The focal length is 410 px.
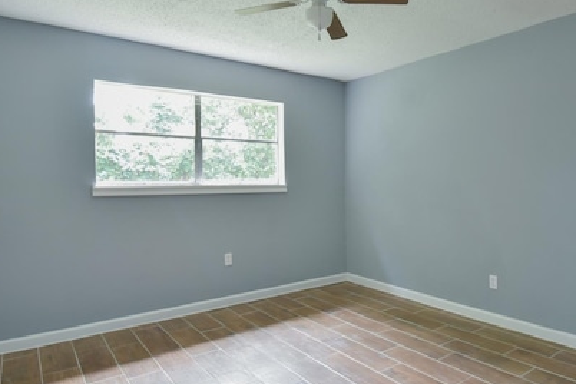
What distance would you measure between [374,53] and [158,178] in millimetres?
2297

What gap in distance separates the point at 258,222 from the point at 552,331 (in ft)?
9.15

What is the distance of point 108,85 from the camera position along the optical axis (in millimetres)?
3671

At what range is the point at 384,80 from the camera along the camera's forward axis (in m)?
4.34

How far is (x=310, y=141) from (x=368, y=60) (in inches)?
45.9

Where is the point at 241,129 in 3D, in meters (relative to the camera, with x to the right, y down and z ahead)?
(-0.46, -0.66, 4.36)

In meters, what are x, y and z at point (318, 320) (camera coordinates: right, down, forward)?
(0.29, 1.11, 3.68)

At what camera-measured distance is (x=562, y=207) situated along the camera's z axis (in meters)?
2.81

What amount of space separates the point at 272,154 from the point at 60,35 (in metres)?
2.15

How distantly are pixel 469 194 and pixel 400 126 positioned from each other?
3.52 ft

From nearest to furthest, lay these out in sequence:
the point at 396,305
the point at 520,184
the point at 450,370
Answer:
the point at 450,370, the point at 520,184, the point at 396,305

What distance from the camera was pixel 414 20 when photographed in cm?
289

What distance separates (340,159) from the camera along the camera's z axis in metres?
4.93

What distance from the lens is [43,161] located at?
3399mm

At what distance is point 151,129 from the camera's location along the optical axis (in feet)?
12.6

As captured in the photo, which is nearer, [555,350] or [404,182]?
[555,350]

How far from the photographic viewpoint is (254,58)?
404cm

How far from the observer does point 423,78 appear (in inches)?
153

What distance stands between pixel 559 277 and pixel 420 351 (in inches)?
46.4

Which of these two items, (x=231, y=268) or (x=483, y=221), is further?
(x=231, y=268)

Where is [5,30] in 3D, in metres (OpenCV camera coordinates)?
(-2.02, -1.19, 3.22)

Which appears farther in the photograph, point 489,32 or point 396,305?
point 396,305

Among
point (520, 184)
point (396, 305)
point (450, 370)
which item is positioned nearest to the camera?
point (450, 370)
